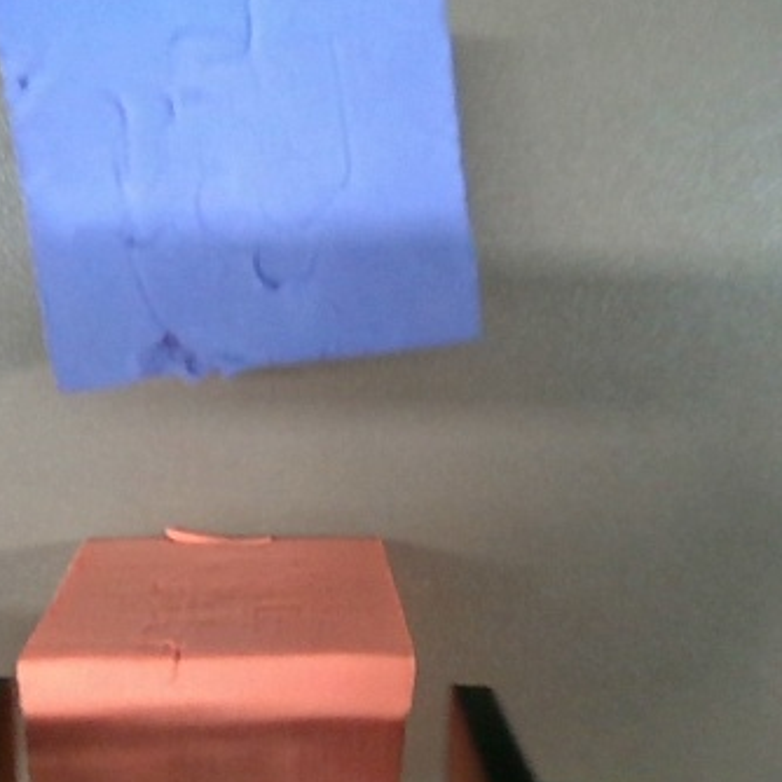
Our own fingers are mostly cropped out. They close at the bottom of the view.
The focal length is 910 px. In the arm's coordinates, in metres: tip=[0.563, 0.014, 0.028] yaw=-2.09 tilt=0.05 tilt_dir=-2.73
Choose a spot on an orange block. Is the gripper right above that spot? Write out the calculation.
Orange block: at (216, 645)
Where the gripper would land: (231, 751)
Error right in the image ≈ -0.001 m
Error up in the image ≈ 0.027 m
Image right, in the arm's axes = (cos(yaw), sin(yaw)) = (cos(-2.09), sin(-2.09)) = (-0.496, -0.868)
Image up, in the arm's axes = (-sin(yaw), cos(yaw)) = (0.868, -0.496)
Move = error right × image right + error up × image up = -0.001 × (-0.496, -0.868) + 0.027 × (0.868, -0.496) = (0.024, -0.013) m
New position = tip + move = (0.563, 0.014) + (0.024, -0.013) = (0.587, 0.001) m
Distance to move = √(0.024² + (-0.013)²) = 0.027 m
Lined up (within 0.02 m)? 0.027 ≥ 0.02, so no
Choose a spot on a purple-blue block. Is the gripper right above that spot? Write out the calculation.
Purple-blue block: at (235, 141)
Where the gripper would land: (231, 751)
Error right in the image ≈ 0.004 m
Error up in the image ≈ 0.102 m
Image right, in the arm's axes = (cos(yaw), sin(yaw)) = (cos(-2.09), sin(-2.09)) = (-0.496, -0.868)
Image up, in the arm's axes = (-sin(yaw), cos(yaw)) = (0.868, -0.496)
Move = error right × image right + error up × image up = 0.004 × (-0.496, -0.868) + 0.102 × (0.868, -0.496) = (0.087, -0.054) m
New position = tip + move = (0.563, 0.014) + (0.087, -0.054) = (0.650, -0.040) m
Distance to move = √(0.087² + (-0.054)²) = 0.102 m
Lined up (within 0.02 m)? 0.102 ≥ 0.02, so no
